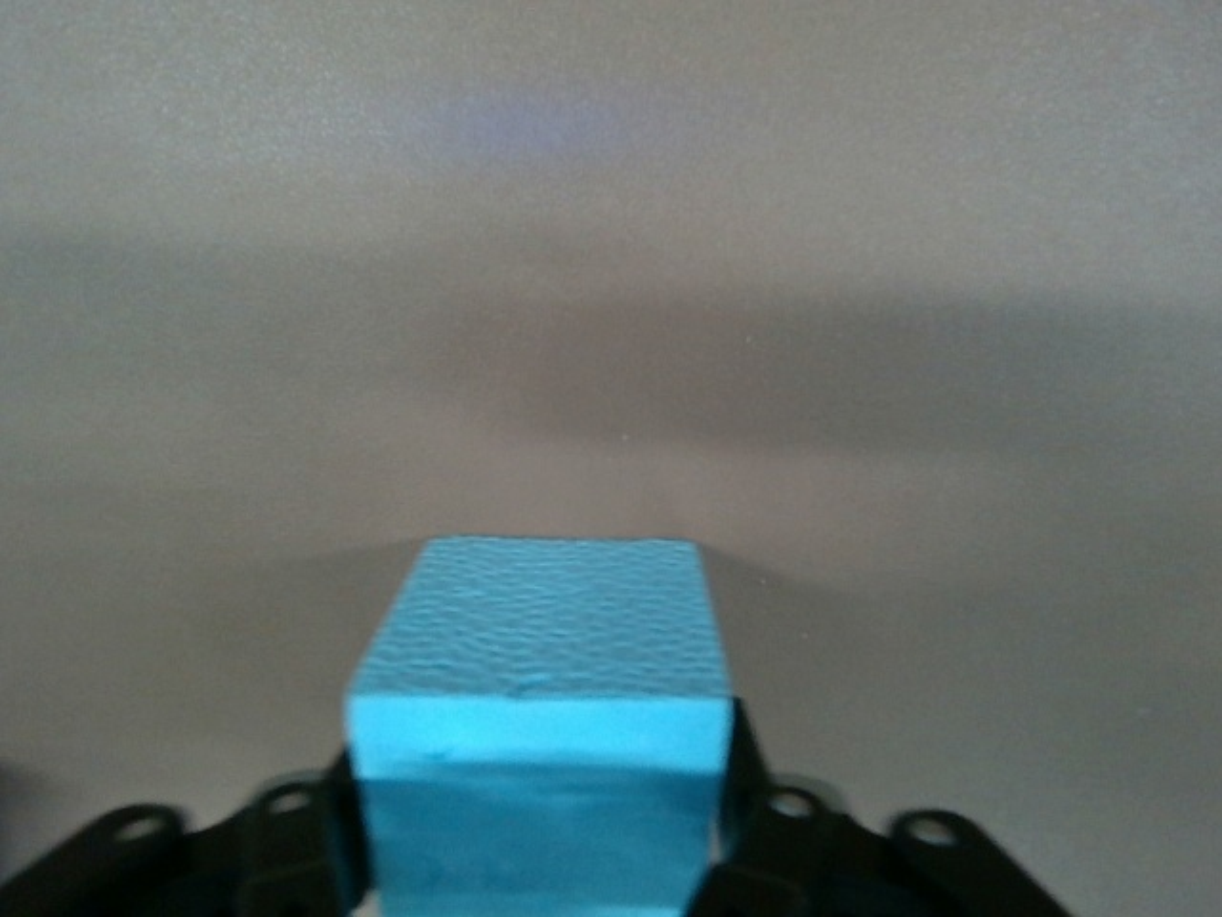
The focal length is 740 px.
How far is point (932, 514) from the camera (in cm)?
16.1
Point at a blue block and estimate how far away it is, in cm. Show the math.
Position in the image: (541, 711)
Endpoints: (348, 726), (730, 726)
Size in the image = 730 − 348 = 382 px
Physical size ≈ 5.8 cm
Depth = focal length × physical size / size in the image = 740 × 5.8 / 382 = 11.2 cm
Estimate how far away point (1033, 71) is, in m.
0.133
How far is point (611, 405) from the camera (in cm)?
15.3
